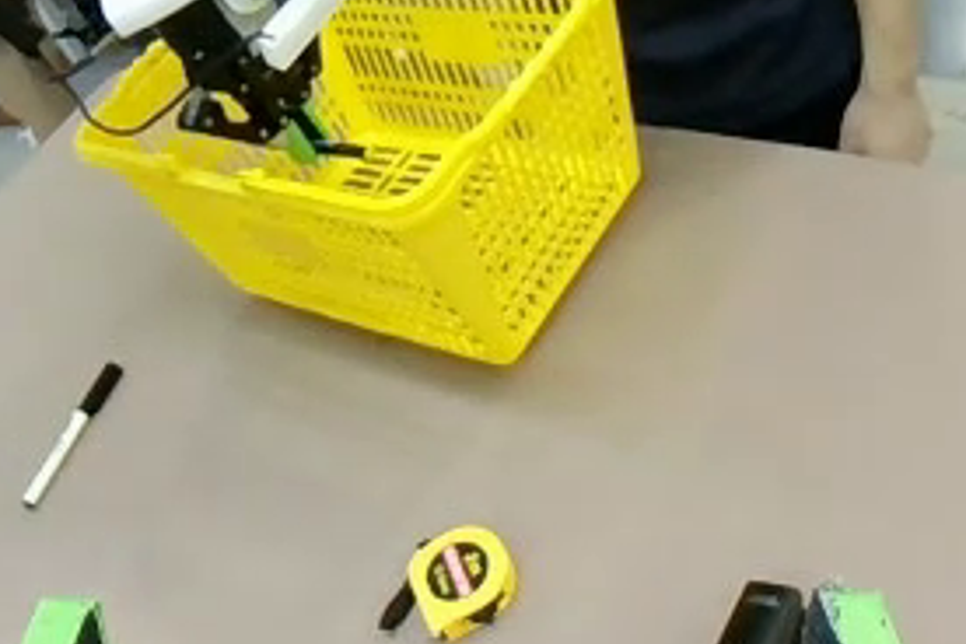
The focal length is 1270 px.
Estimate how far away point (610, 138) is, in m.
0.841
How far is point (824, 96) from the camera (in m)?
1.070
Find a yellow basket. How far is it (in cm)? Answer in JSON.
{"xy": [428, 204], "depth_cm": 68.8}
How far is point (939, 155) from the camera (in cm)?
207.9
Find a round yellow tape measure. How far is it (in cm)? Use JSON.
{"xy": [460, 582], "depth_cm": 70.4}
